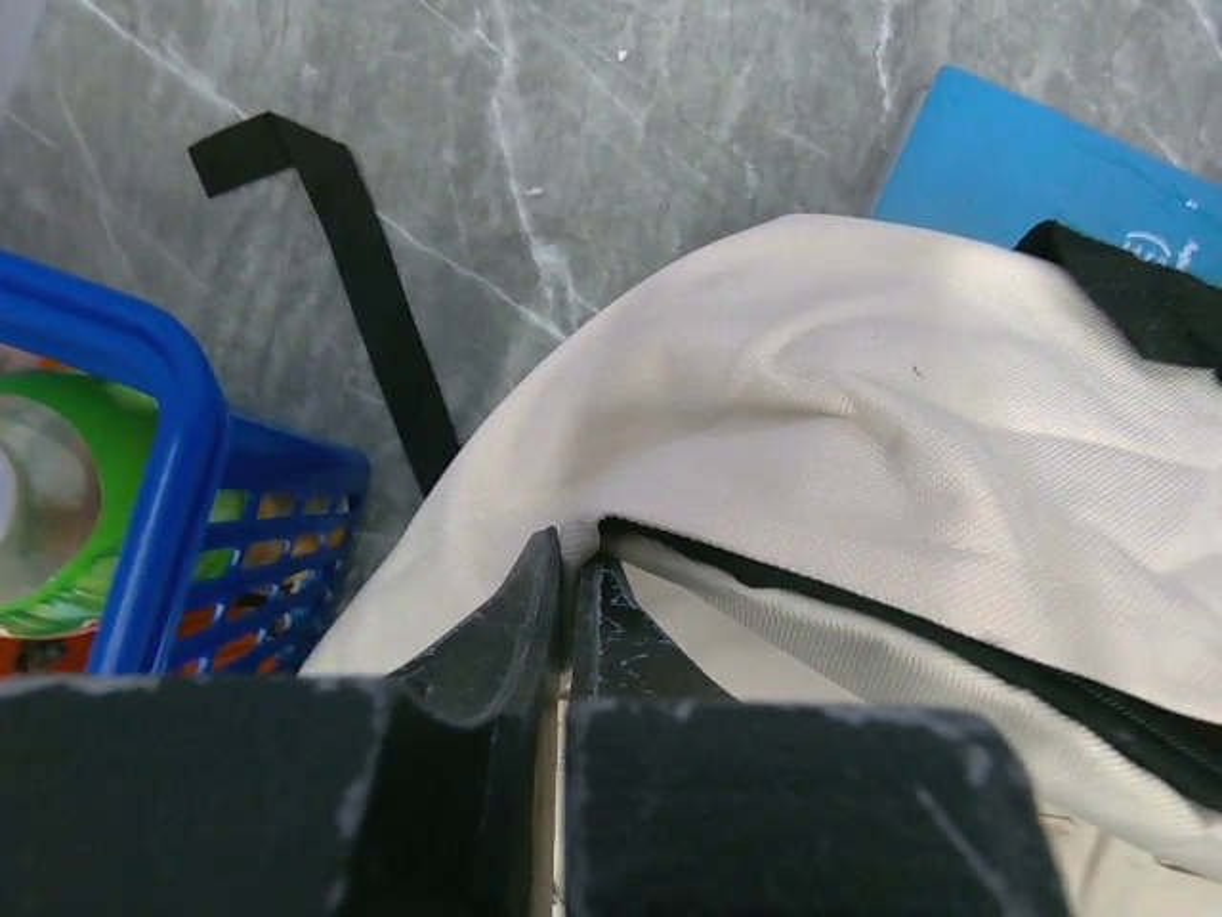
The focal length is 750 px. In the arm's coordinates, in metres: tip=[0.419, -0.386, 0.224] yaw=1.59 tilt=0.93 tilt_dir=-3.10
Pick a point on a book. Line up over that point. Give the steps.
Book: at (990, 163)
Where the gripper would land: (613, 521)
Error right in the image: about 0.164 m
Error up in the image: about 0.159 m
Image right, in the arm's axes = (cos(yaw), sin(yaw)) = (cos(1.59), sin(1.59)) = (-0.019, 1.000)
Image up, in the arm's axes = (-sin(yaw), cos(yaw)) = (-1.000, -0.019)
Move = error right * image right + error up * image up = 0.164 * (-0.019, 1.000) + 0.159 * (-1.000, -0.019) = (-0.162, 0.161) m
Goal = tip + move = (0.419, -0.386) + (-0.162, 0.161) = (0.257, -0.225) m
Distance to move = sqrt((-0.162)^2 + 0.161^2) = 0.228 m
Already lined up (within 0.02 m)? 0.228 >= 0.02, so no
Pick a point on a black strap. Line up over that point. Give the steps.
Black strap: at (270, 144)
Where the gripper would land: (613, 521)
Error right in the image: about -0.167 m
Error up in the image: about 0.178 m
Image right, in the arm's axes = (cos(yaw), sin(yaw)) = (cos(1.59), sin(1.59)) = (-0.019, 1.000)
Image up, in the arm's axes = (-sin(yaw), cos(yaw)) = (-1.000, -0.019)
Move = error right * image right + error up * image up = -0.167 * (-0.019, 1.000) + 0.178 * (-1.000, -0.019) = (-0.175, -0.170) m
Goal = tip + move = (0.419, -0.386) + (-0.175, -0.170) = (0.244, -0.556) m
Distance to move = sqrt((-0.175)^2 + (-0.170)^2) = 0.244 m
Already lined up (within 0.02 m)? 0.244 >= 0.02, so no
